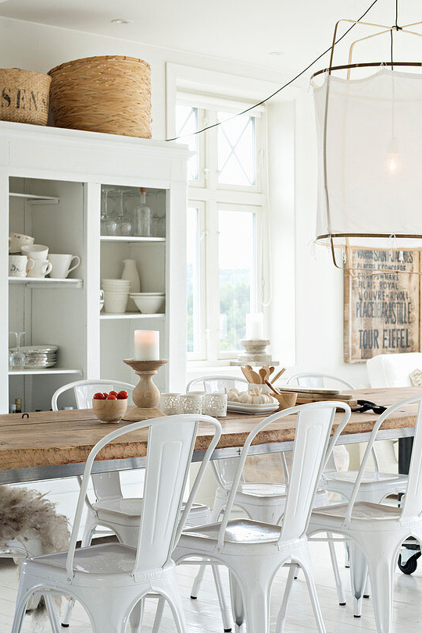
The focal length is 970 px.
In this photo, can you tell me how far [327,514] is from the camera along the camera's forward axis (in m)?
3.22

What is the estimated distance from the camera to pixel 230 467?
406 cm

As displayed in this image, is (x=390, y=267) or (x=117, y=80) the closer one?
(x=117, y=80)

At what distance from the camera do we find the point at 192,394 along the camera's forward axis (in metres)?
3.29

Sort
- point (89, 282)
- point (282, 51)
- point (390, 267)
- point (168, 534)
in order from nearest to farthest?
point (168, 534) → point (89, 282) → point (282, 51) → point (390, 267)

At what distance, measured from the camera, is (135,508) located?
3396 mm

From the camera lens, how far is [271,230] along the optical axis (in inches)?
247

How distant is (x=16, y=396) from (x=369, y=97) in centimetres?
218

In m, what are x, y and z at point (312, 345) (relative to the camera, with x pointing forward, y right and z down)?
(6.25, 0.66, 0.19)

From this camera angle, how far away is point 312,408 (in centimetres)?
275

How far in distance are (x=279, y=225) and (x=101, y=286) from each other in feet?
5.98

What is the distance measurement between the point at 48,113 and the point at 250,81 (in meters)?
1.54

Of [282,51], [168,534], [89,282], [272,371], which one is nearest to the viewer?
[168,534]

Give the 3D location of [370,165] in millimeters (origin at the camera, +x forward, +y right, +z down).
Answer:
(3231, 531, -501)

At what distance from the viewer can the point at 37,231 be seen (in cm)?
455

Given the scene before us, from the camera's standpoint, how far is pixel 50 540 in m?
3.14

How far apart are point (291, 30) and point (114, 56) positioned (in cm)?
104

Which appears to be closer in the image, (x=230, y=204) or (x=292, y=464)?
(x=292, y=464)

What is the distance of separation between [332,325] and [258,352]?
793 mm

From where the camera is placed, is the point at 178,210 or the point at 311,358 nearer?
the point at 178,210

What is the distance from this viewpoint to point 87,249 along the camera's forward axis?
4.64 meters

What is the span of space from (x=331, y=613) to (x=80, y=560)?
1354mm

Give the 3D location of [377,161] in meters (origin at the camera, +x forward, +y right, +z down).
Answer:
(3.22, 0.55, -0.51)
